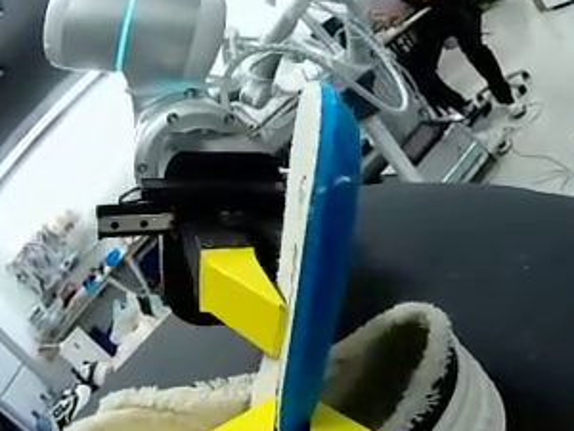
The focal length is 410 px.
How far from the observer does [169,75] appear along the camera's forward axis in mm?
345

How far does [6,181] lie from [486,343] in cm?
530.6

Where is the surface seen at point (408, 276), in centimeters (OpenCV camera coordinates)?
(7.8, 3.8, 25.0)

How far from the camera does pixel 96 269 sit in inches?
173.16

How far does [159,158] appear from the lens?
0.282 m

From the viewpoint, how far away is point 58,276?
170.97 inches

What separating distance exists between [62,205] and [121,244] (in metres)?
0.950

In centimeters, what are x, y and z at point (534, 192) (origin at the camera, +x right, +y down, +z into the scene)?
(15.3, -1.8, 21.7)

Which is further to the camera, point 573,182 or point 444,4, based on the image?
point 444,4

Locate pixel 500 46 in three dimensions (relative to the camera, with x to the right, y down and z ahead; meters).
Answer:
(1.873, -1.554, 3.034)

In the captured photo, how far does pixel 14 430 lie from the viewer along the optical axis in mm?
2728

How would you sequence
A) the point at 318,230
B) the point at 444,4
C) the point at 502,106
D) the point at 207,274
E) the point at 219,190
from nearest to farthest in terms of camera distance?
the point at 318,230, the point at 207,274, the point at 219,190, the point at 444,4, the point at 502,106

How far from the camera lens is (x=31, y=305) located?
4200 millimetres

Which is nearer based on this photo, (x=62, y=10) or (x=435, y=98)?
(x=62, y=10)

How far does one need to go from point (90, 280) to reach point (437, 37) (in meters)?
4.246

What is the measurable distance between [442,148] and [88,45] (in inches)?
63.05

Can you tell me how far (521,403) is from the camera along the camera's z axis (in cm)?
12.5

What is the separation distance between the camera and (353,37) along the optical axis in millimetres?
1689

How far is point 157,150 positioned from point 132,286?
438.0 cm

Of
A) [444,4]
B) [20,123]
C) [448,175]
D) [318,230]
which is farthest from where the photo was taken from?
[20,123]

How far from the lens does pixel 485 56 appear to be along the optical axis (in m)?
1.945

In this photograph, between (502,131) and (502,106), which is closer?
(502,131)

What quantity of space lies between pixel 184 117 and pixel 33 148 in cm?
499.0
